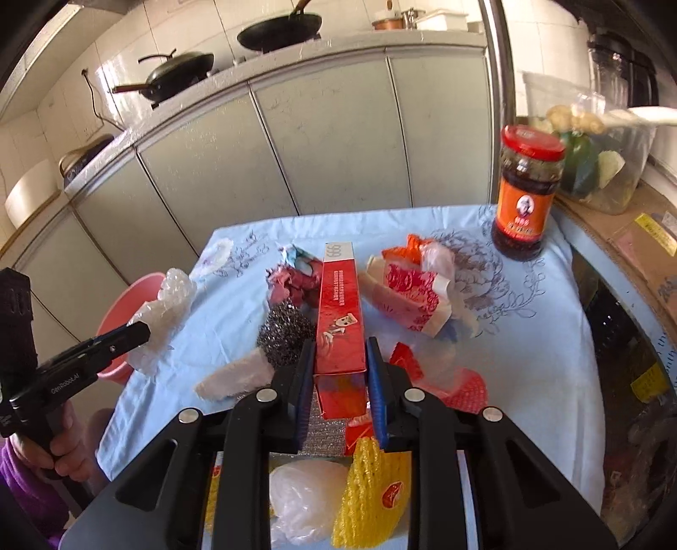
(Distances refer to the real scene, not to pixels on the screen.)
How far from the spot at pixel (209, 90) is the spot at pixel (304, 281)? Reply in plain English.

roughly 64.5 centimeters

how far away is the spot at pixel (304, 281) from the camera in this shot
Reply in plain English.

I'd estimate 23.0 centimeters.

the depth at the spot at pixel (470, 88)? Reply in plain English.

Estimated at 61.4 centimeters.

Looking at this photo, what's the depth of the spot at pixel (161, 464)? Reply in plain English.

Roughly 4.5 centimeters.

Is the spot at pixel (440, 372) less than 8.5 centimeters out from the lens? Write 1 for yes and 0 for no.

0

